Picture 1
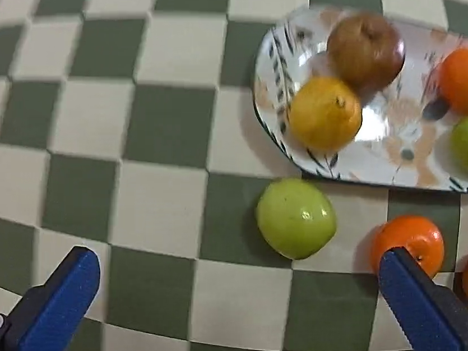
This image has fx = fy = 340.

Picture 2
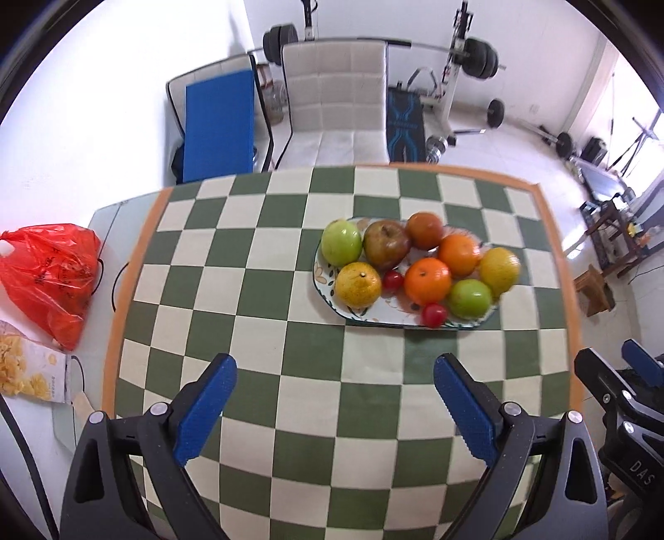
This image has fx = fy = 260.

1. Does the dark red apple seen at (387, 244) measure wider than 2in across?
Yep
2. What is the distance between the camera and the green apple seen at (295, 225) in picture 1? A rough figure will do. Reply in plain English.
I'd estimate 9in.
